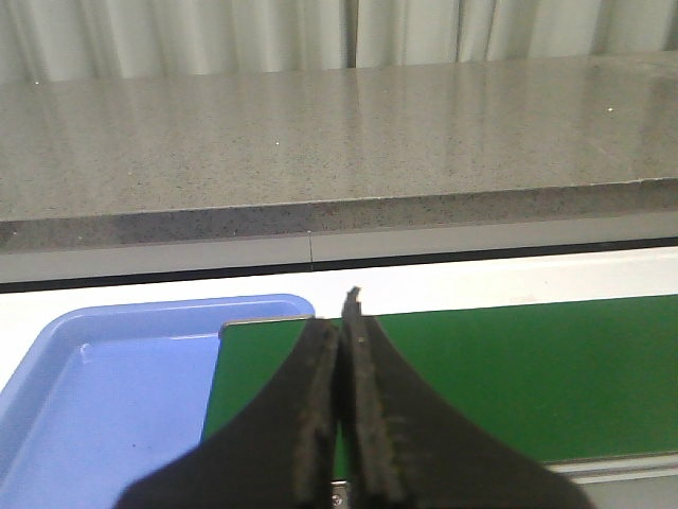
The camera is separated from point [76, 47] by 111.2 centimetres.
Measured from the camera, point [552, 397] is 36.1 centimetres away.
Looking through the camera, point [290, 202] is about 58.2 centimetres away.
